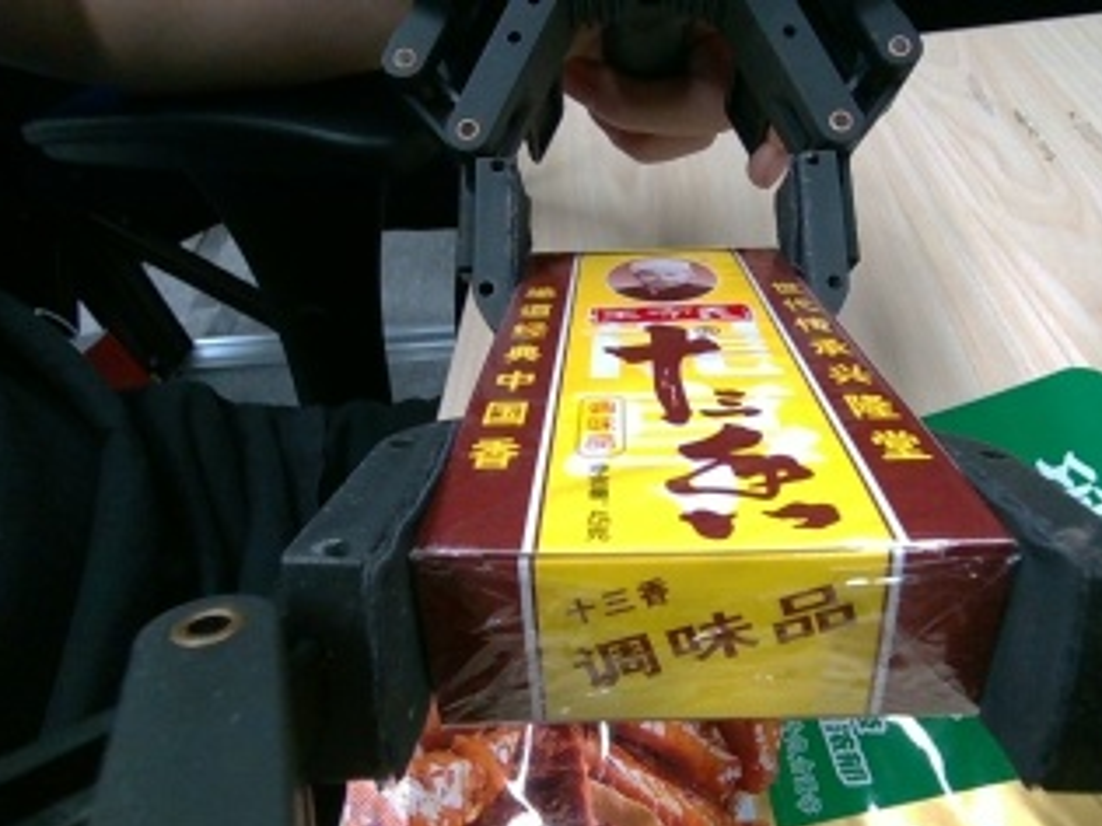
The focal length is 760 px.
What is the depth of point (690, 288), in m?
0.164
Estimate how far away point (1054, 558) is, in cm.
7.0
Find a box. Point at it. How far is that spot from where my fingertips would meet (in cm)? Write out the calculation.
Where the fingertips would meet: at (671, 479), depth ≈ 11.2 cm
Box: at (718, 551), depth ≈ 7.5 cm
Forward = object depth - fingertip depth = 7.5 - 11.2 = -3.7 cm
Right of the fingertips ≈ 0.2 cm
Down from the fingertips ≈ 0.4 cm
Straight-line distance = sqrt(forward^2 + right^2 + down^2) = sqrt((-3.7)^2 + 0.2^2 + 0.4^2) = 3.7 cm
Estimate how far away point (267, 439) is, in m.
0.350
